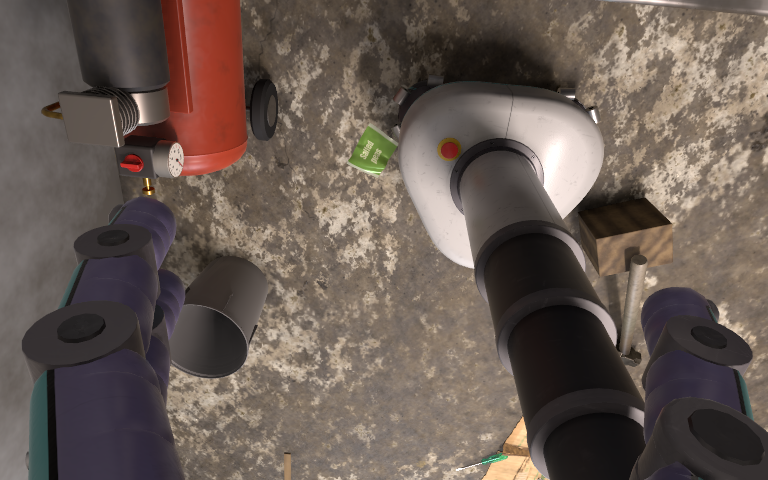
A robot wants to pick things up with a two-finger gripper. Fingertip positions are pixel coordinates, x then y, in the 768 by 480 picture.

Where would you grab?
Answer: [[244, 111], [277, 112]]

